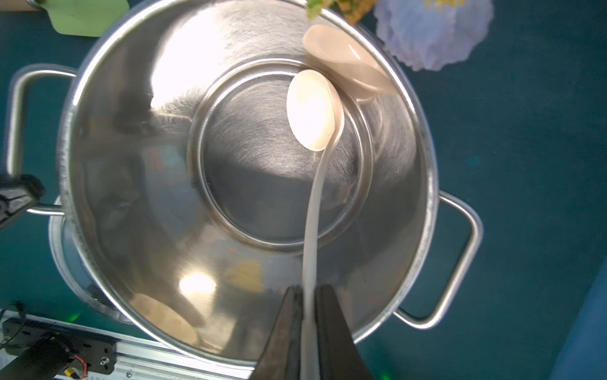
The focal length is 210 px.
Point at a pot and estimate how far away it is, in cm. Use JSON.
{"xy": [186, 169], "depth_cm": 29.2}
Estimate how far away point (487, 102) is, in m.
0.291
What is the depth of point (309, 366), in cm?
6.8
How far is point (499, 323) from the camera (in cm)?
35.7
